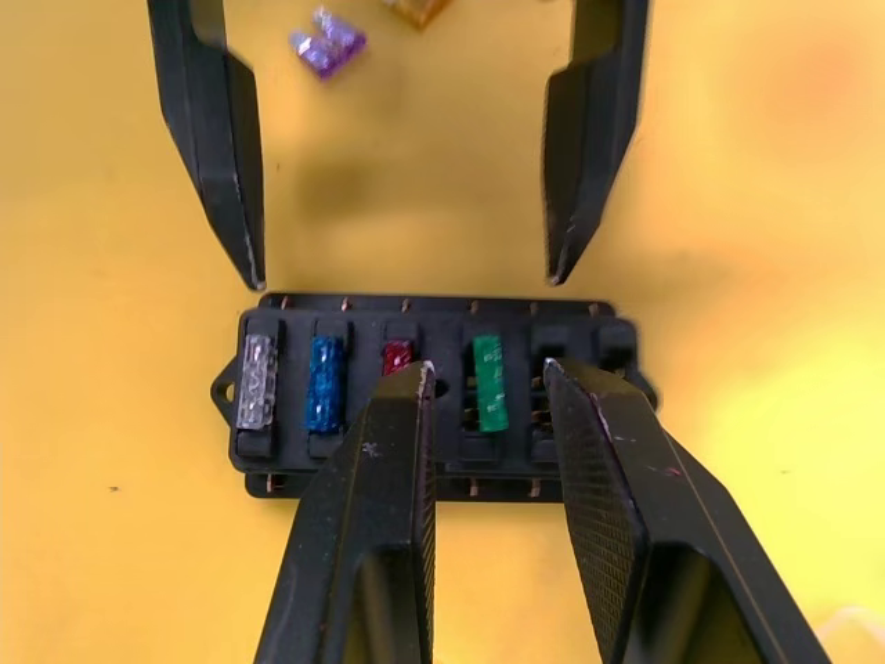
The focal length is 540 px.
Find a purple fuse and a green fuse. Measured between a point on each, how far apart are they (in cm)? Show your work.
Purple fuse: at (325, 44), depth ≈ 15.9 cm
Green fuse: at (488, 383), depth ≈ 11.8 cm
Gap in the image plane ≈ 10.6 cm
Depth gap = 15.9 - 11.8 = 4.1 cm
Distance = √(gap in the image plane² + depth gap²) = √(10.6² + 4.1²) = 11.4 cm
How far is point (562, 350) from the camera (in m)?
0.12
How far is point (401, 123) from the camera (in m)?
0.16
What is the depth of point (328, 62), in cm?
15.6
